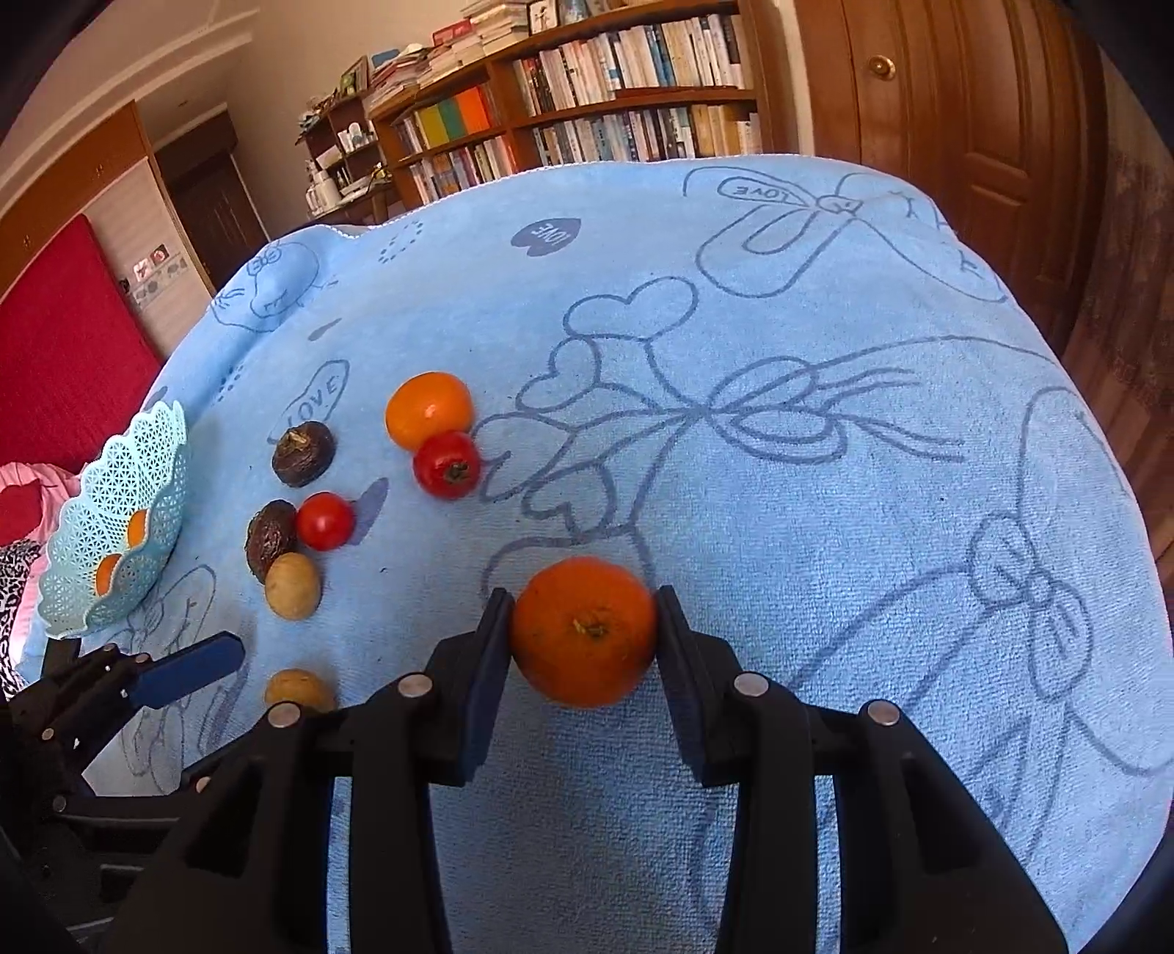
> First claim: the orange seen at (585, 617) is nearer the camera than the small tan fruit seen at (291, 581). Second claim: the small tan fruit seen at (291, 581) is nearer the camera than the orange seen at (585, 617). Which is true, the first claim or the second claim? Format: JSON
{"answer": "the first claim"}
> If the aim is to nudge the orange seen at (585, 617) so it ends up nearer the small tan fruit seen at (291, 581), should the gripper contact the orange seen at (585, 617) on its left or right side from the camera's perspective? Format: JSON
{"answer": "right"}
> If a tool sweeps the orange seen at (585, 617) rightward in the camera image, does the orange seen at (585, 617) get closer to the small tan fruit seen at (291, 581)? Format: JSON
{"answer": "no"}
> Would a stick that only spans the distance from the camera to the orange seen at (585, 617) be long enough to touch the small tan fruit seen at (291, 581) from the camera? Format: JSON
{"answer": "no"}
